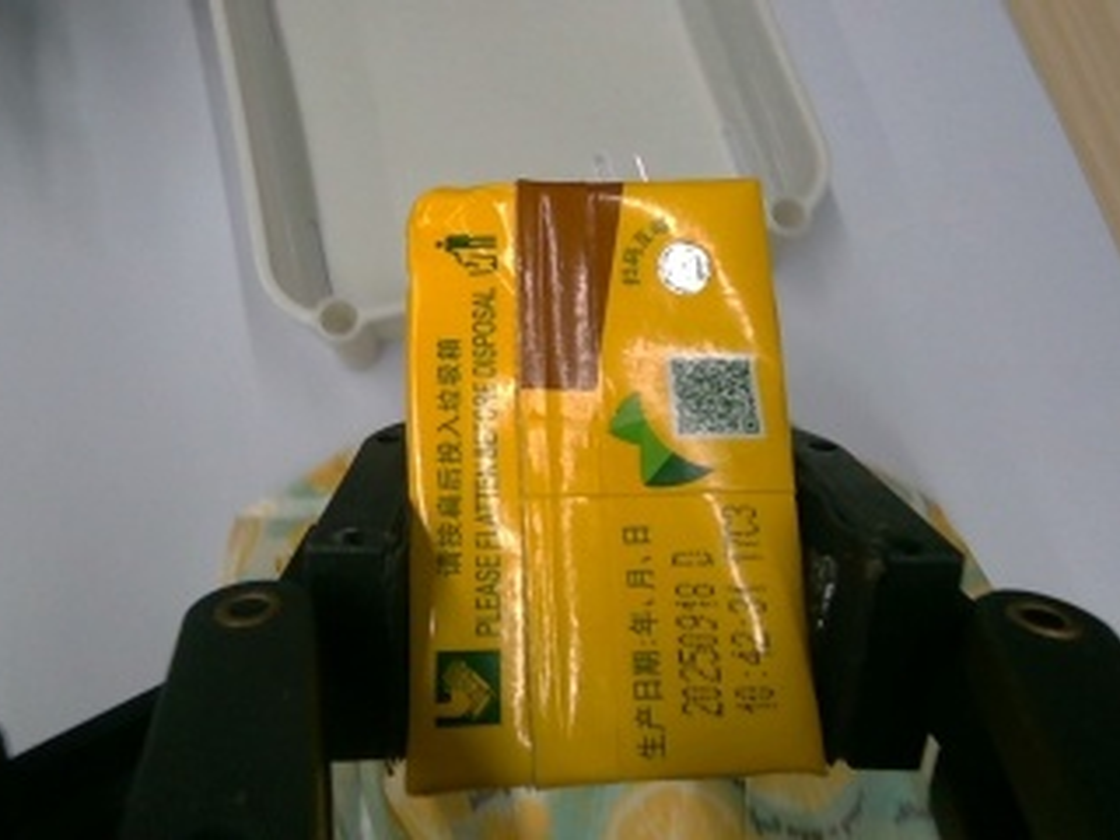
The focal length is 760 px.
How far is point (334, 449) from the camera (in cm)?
28.3
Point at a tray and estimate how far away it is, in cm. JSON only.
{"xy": [390, 99], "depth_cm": 31.7}
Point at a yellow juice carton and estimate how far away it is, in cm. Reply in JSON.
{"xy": [610, 670], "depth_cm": 7.5}
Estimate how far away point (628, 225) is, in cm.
8.4
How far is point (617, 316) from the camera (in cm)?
8.2
